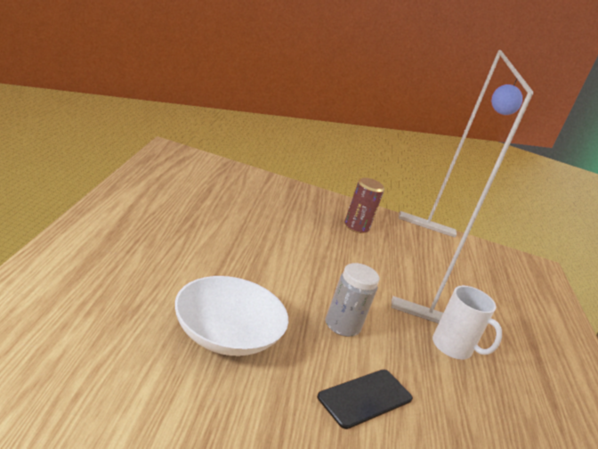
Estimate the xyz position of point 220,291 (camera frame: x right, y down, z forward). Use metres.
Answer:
(-0.135, 0.116, 1.026)

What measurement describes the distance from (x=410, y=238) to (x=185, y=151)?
2.055 ft

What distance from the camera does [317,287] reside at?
116.6 cm

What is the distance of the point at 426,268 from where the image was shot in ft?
4.441

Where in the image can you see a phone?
(364,398)

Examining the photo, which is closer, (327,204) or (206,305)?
(206,305)

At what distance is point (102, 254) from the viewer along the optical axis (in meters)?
1.078

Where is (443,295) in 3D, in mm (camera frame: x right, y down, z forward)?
(316, 155, 1268)

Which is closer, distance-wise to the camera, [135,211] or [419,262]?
[135,211]

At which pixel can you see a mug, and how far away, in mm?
(466, 323), 1043 mm

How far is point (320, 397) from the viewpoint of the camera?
89.1 centimetres

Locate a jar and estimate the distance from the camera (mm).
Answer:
[352,299], 1007 mm

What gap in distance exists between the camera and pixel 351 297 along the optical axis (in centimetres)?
100.6

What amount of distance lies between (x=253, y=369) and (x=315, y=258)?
387mm

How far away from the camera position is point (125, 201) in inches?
49.54

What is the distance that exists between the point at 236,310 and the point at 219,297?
36 millimetres

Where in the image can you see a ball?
[506,100]

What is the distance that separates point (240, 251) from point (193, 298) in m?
0.233

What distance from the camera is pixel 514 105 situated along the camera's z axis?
1.084 m

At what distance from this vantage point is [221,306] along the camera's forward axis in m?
1.018

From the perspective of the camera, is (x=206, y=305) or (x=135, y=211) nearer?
(x=206, y=305)
